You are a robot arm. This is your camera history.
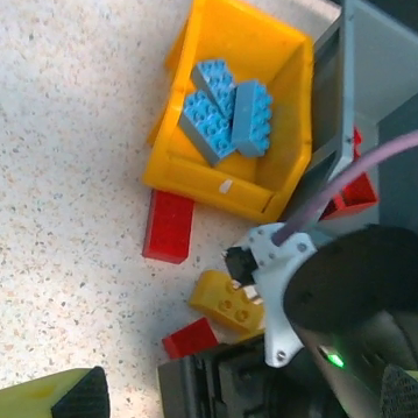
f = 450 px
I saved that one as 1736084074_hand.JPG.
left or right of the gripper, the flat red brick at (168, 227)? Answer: Left.
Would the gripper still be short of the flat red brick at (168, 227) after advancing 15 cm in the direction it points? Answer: Yes.
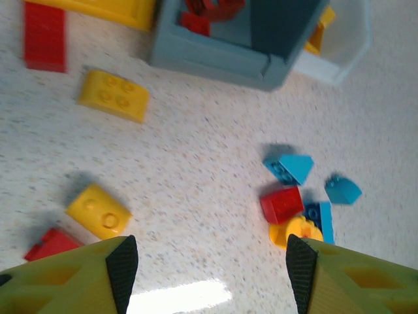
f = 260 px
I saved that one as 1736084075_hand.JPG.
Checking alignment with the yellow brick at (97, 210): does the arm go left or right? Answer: Left.
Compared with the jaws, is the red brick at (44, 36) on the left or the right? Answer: Left.
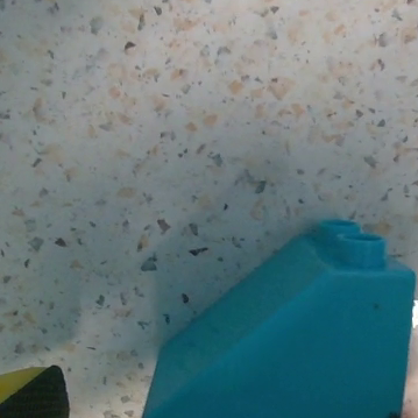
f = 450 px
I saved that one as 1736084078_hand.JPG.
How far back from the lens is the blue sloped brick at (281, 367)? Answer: 7.9 cm.
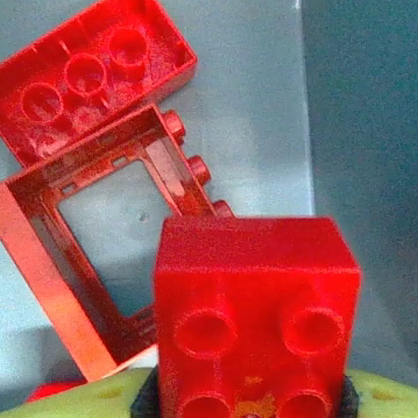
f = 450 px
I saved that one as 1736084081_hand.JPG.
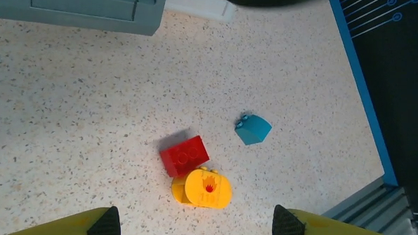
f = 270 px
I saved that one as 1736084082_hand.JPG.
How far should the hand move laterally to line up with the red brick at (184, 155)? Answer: 1.5 cm left.
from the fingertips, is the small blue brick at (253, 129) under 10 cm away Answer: No.
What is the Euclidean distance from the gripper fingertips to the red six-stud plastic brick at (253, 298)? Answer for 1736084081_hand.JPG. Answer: 3.3 cm.
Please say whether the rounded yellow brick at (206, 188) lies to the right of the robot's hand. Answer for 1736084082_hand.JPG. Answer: Yes.
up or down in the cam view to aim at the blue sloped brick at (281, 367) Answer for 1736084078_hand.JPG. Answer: Up.
